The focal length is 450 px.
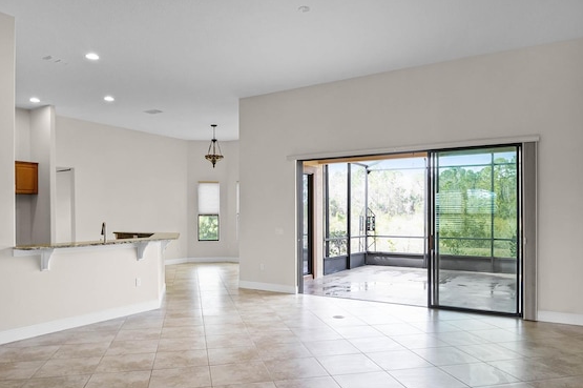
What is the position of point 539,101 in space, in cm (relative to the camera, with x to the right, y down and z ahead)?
(296, -110, 534)

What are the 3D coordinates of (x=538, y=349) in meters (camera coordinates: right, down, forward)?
(2.36, 1.49, 4.23)

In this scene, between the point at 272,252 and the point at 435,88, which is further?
the point at 272,252

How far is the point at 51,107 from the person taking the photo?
8.45 m

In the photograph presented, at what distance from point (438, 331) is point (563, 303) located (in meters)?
1.60

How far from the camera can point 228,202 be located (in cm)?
1218

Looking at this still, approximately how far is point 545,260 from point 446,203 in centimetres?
135

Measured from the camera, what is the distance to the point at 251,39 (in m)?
5.23

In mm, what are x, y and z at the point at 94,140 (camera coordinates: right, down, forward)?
(-4275, -1158, 9863)

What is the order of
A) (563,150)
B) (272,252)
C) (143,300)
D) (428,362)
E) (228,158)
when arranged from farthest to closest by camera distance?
(228,158), (272,252), (143,300), (563,150), (428,362)

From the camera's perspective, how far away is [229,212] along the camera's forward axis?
12145mm

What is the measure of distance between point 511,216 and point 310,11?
3471mm

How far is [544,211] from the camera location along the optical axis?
5.29 m

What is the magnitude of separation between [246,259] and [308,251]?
1727 mm

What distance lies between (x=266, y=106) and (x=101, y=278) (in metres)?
3.78

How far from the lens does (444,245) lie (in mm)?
6017

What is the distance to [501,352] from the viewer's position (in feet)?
13.6

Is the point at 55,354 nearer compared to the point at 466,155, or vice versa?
the point at 55,354

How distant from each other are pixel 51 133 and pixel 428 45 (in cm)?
687

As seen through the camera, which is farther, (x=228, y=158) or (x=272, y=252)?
(x=228, y=158)

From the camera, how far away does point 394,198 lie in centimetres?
1206

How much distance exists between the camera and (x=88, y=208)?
964 centimetres

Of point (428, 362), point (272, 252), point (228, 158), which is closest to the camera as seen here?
point (428, 362)
